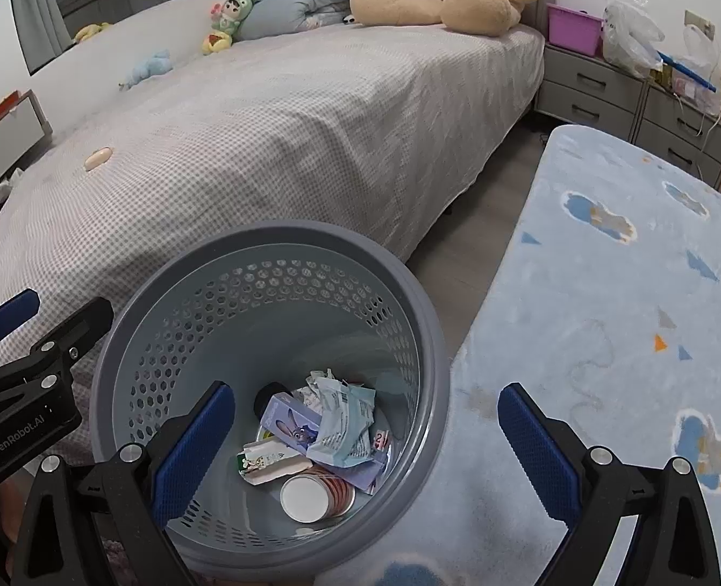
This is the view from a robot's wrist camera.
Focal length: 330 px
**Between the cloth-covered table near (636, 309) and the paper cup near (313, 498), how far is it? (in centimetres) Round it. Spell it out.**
thirty-four centimetres

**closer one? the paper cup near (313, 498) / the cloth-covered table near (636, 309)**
the cloth-covered table

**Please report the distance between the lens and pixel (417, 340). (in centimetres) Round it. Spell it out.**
nineteen centimetres

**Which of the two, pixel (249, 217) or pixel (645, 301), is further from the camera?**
pixel (249, 217)

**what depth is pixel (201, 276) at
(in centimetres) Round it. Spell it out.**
twenty-eight centimetres

